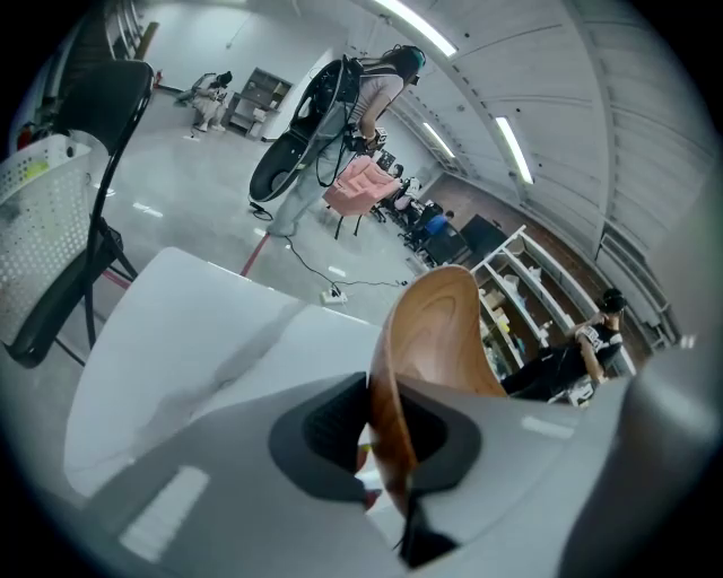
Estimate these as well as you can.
<question>Which one is more in the foreground, pixel (391, 286) or the tray at (436, 327)?</question>
<answer>The tray at (436, 327) is the nearer one.</answer>
<question>How far is the tray at (436, 327) from pixel (364, 186)?</question>
<answer>approx 2.08 metres</answer>
<question>What's the distance from my viewpoint to pixel (261, 342)?</question>
<answer>About 0.30 metres from the camera.</answer>
<question>Give me the range from the camera to pixel (334, 227).</question>
<answer>Approximately 1.92 metres.</answer>
